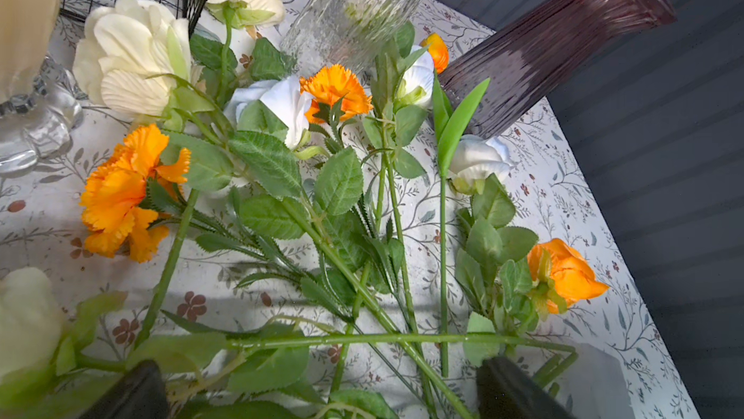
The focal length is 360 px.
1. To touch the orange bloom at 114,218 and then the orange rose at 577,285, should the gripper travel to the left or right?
right
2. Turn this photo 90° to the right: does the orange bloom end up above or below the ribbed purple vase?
above
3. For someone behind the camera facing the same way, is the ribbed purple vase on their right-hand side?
yes
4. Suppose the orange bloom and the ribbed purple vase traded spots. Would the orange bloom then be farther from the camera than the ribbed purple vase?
yes
